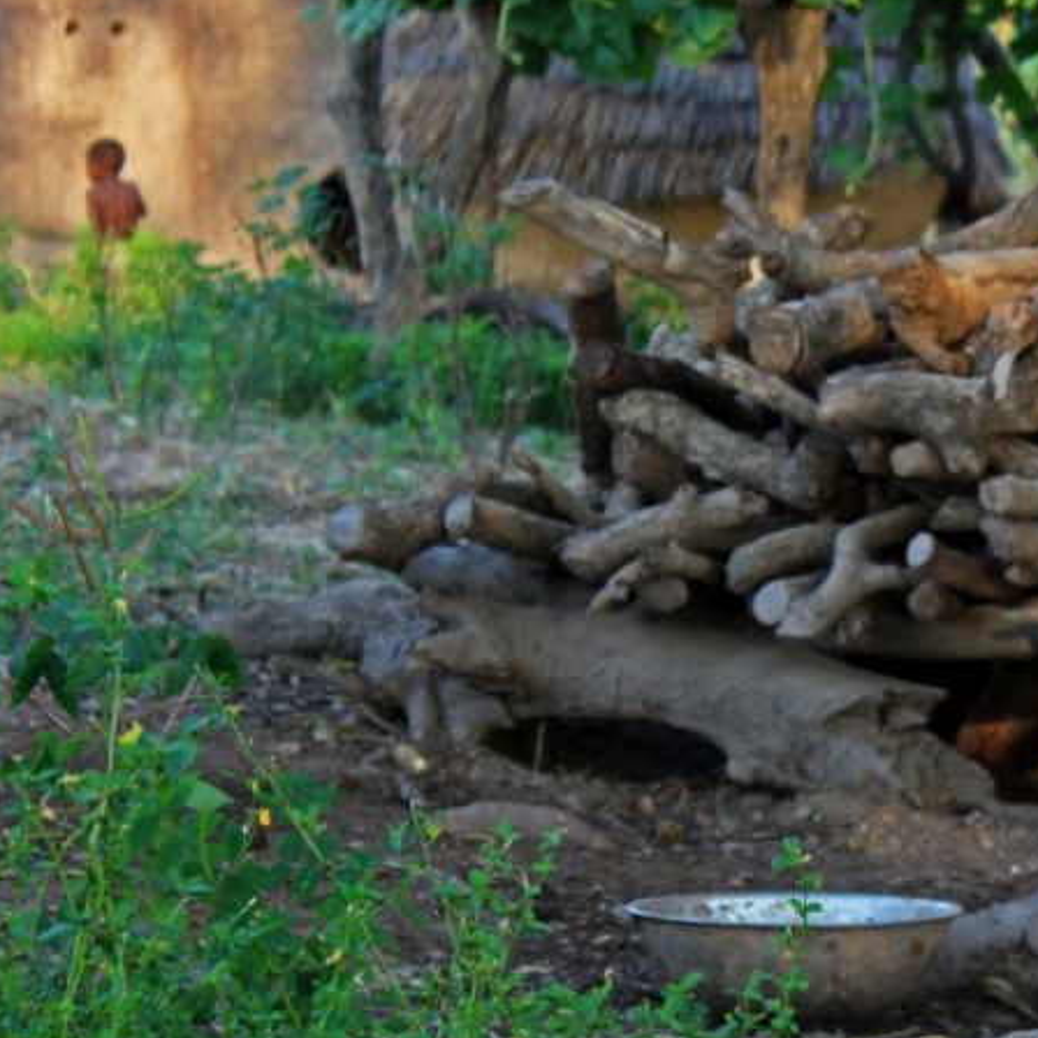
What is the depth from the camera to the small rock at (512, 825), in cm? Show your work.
Opposite edges: (436, 822), (607, 836)
Real span parallel to the image plane ~ 29.5 cm
Span in the image = sqrt((607 - 436)**2 + (836 - 822)**2) = 172 px
Focal length ~ 3320 px
Depth = focal length * real span / span in the image = 3320 * 29.5 / 172 = 569.4 cm
